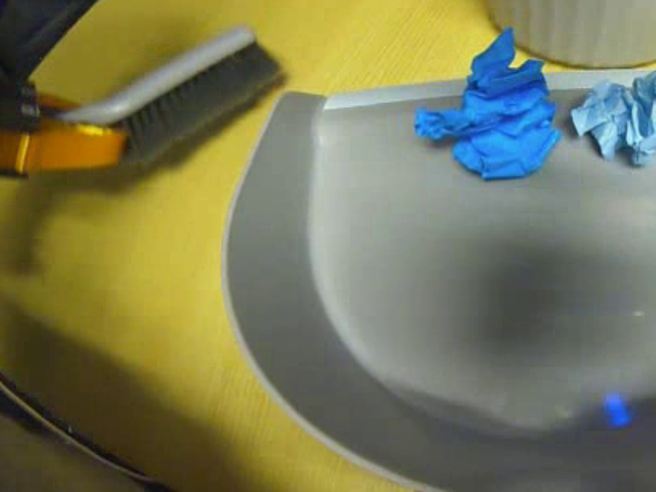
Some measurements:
The range from the camera to the spot at (206,241) is 15 inches.
The z-distance from the camera to the spot at (307,148) is 8 inches.
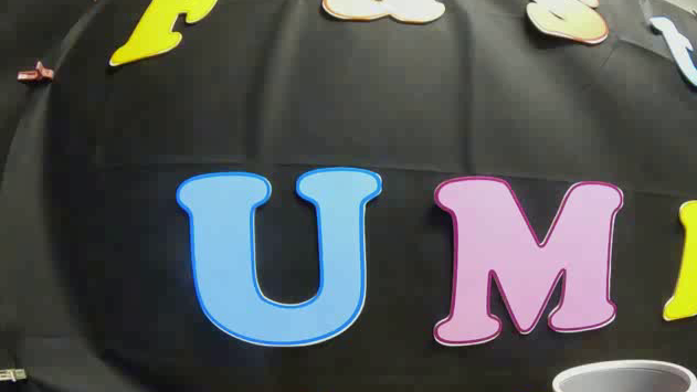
The range from the camera to the spot at (220,235) is 19 inches.
The z-distance from the camera to the spot at (635,237) is 18 inches.
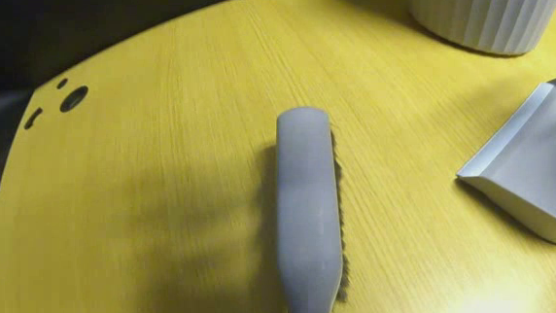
The range from the camera to the spot at (195,162) is 9 inches.
The z-distance from the camera to the spot at (348,189) is 8 inches.
